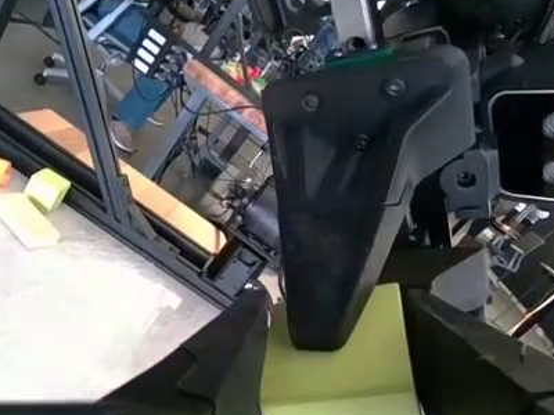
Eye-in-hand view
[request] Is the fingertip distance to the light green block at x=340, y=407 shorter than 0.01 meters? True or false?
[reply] false
